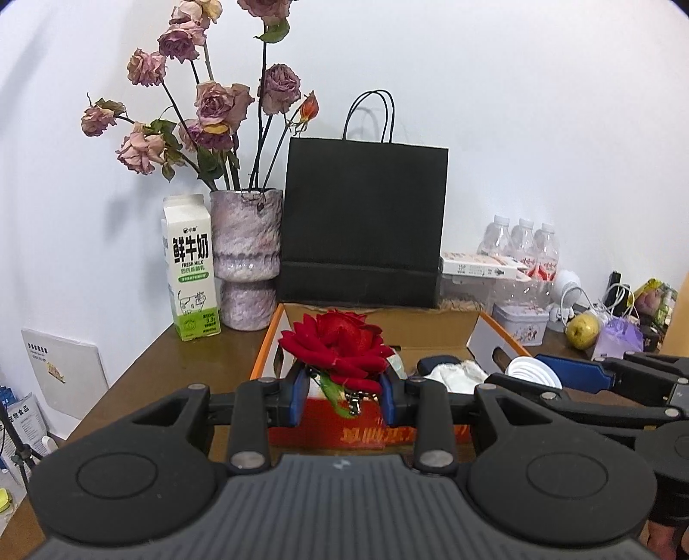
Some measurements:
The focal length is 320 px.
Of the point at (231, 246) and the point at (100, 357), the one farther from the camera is the point at (100, 357).
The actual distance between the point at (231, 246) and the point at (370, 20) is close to 52.4 centimeters.
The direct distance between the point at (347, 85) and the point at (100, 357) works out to 92.0 centimeters.
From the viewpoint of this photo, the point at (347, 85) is 52.4 centimeters away.
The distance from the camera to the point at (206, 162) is 45.6 centimeters.
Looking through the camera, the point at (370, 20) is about 47.6 centimeters away.
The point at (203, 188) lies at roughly 57.5 centimeters from the camera.
